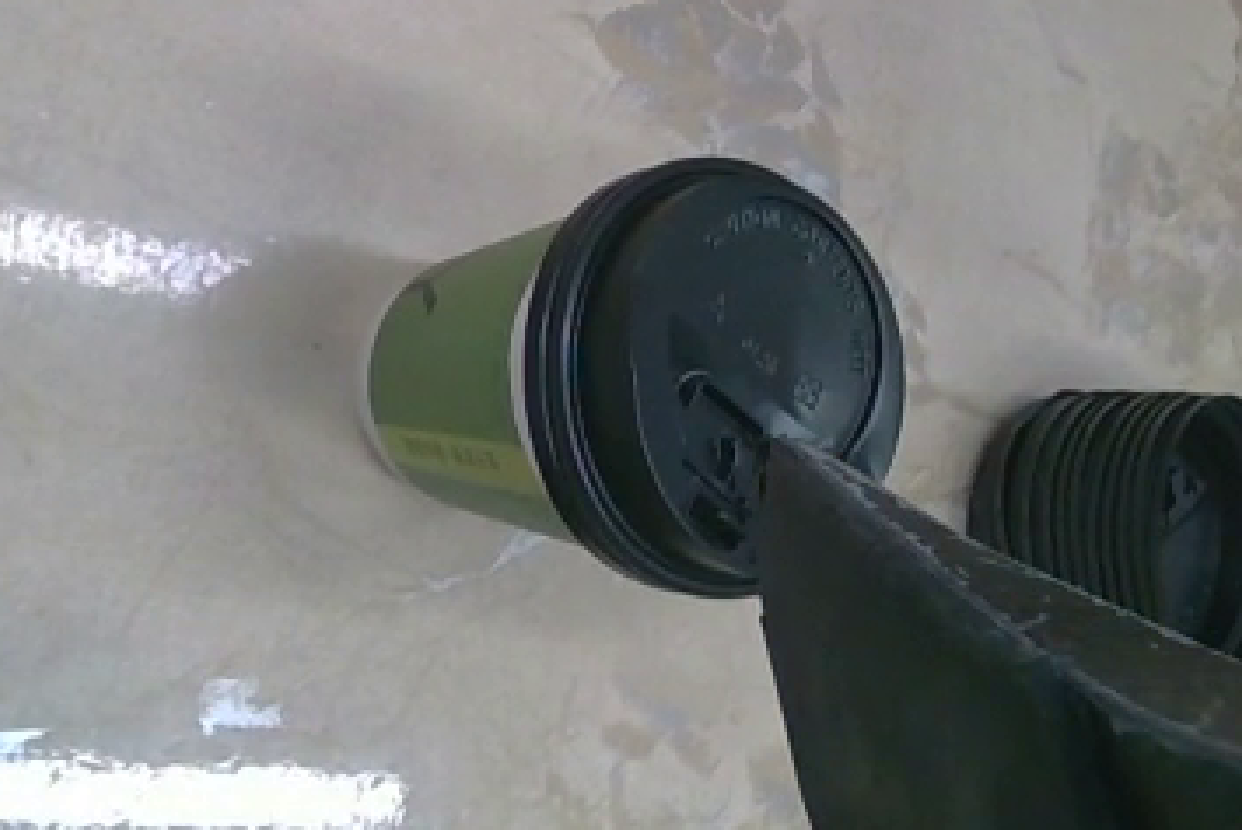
**Can you estimate how wide the cup near (586,383) actually is?**
11.1 cm.

**how far the cup near (586,383) from the lid near (739,330)**
3.7 cm.

**what is distance of the lid near (739,330) to the camera**
26.8 cm.

